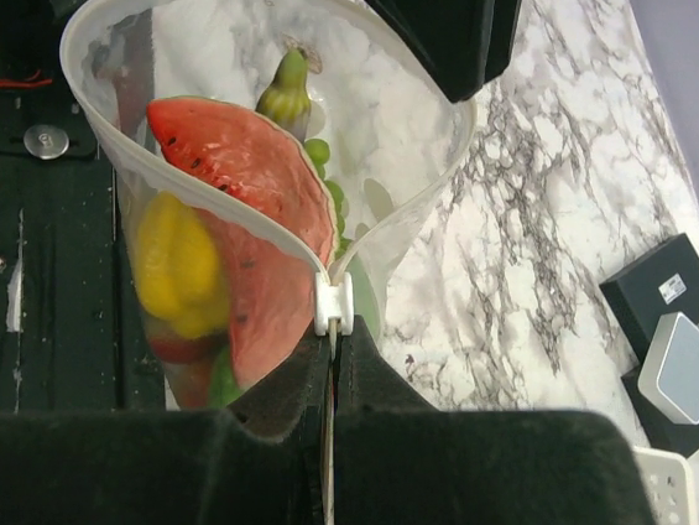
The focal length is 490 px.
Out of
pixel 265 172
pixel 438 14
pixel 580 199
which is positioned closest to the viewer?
pixel 438 14

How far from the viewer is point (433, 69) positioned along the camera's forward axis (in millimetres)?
156

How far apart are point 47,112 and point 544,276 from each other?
496 mm

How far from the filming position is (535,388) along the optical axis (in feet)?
1.589

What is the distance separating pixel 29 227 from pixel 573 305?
52.2 cm

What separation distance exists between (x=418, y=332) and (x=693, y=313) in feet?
1.200

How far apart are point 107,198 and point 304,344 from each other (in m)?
0.339

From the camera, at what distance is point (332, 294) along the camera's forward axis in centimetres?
12.6

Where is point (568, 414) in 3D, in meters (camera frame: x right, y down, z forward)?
(0.015, 0.010, 0.032)

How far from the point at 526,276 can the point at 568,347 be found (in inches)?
3.47

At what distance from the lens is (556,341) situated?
1.676ft

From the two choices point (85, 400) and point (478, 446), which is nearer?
point (478, 446)

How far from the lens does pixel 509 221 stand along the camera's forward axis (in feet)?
1.748

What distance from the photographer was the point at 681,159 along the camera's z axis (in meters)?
0.685

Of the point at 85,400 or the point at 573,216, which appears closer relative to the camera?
the point at 85,400

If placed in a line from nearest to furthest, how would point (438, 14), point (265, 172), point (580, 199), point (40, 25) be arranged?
1. point (438, 14)
2. point (265, 172)
3. point (40, 25)
4. point (580, 199)

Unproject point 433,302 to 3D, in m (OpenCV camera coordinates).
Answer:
(0.082, 0.039, 0.469)

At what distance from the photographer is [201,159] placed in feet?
0.647

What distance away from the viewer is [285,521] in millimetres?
58

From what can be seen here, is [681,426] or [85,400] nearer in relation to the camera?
[85,400]

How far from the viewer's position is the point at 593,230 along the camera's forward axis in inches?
22.72

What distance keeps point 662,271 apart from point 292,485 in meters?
0.641

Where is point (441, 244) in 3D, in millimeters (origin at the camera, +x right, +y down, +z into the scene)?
(93, -18, 492)
